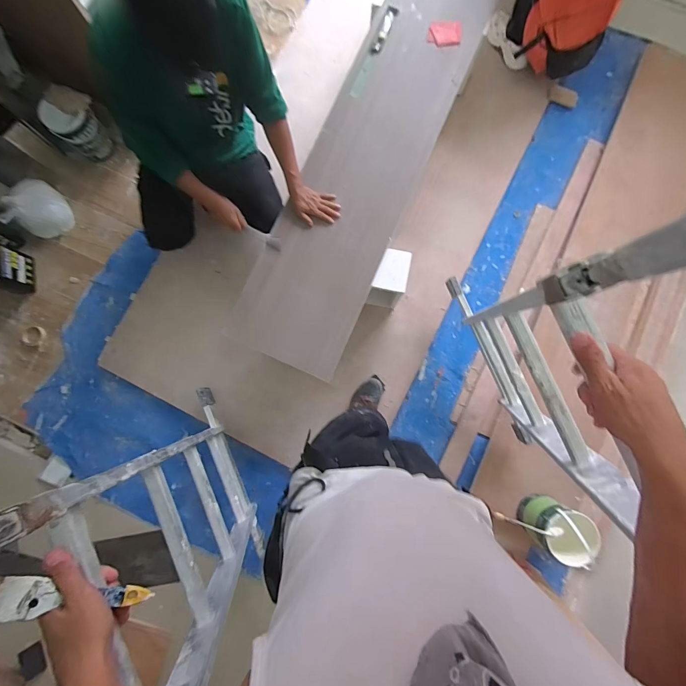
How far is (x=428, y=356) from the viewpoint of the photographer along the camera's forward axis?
1.471m

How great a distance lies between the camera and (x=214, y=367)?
1417 mm

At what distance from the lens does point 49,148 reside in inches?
61.84

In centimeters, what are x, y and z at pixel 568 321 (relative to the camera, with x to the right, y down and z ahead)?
(25.1, -2.3, 38.5)

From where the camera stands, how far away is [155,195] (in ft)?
3.920

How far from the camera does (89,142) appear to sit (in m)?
1.496

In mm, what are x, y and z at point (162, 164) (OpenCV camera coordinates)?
(-581, -574, 1115)

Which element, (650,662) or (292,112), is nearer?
(650,662)

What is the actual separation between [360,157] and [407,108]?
0.780ft

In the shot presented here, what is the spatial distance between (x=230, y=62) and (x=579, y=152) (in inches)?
59.94

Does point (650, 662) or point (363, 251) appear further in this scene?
point (363, 251)

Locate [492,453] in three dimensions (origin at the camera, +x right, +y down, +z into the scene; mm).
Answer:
(605, 447, 1392)

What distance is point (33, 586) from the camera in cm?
34.5

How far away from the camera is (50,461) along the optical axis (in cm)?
132.3

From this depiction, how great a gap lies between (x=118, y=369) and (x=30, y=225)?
753 mm

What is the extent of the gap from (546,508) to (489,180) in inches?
52.84

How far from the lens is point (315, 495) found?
0.504 meters

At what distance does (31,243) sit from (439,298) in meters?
1.797

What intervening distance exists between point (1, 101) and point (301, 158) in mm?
1370

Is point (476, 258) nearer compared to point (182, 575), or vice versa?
point (182, 575)

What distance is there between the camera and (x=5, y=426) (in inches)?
54.61

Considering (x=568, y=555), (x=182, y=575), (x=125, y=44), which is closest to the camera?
(x=182, y=575)

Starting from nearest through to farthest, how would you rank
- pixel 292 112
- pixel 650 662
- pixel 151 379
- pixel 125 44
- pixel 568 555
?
pixel 650 662 → pixel 125 44 → pixel 568 555 → pixel 151 379 → pixel 292 112
